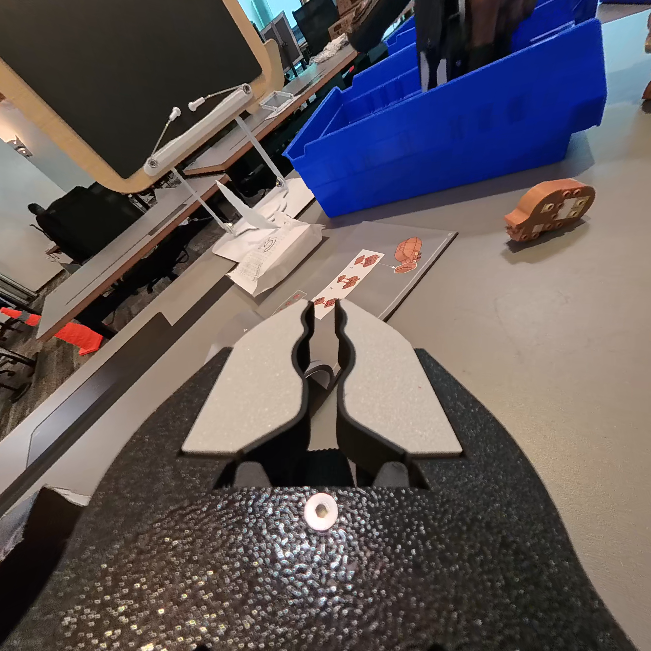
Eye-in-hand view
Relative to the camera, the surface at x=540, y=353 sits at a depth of 6.8 inches.
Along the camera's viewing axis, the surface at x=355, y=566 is 1.7 inches out.
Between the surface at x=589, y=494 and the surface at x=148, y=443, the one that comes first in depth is the surface at x=148, y=443.
